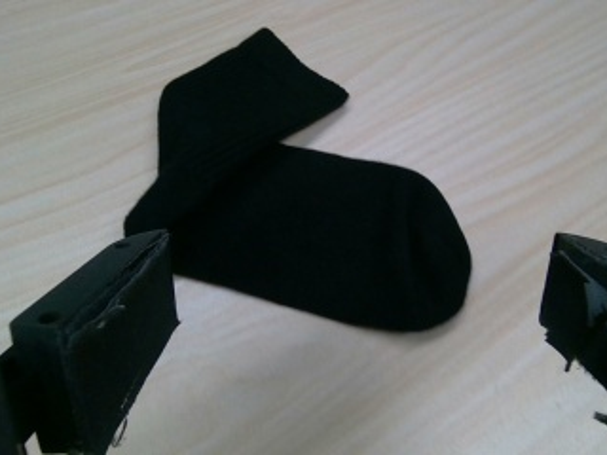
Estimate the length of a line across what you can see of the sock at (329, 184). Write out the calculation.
Real size ~ 15.1 cm
Endpoints: (160, 134), (455, 221)
Size in pixels = sqrt((455 - 160)**2 + (221 - 134)**2) = 308 px
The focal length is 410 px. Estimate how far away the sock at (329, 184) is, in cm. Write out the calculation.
Distance from the camera = focal length * real size / size in pixels = 410 * 15.1 / 308 = 20.1 cm
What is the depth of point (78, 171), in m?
0.201
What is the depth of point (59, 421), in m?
0.060
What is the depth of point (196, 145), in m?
0.190
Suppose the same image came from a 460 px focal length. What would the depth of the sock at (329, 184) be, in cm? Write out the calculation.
Distance from the camera = focal length * real size / size in pixels = 460 * 15.1 / 308 = 22.6 cm
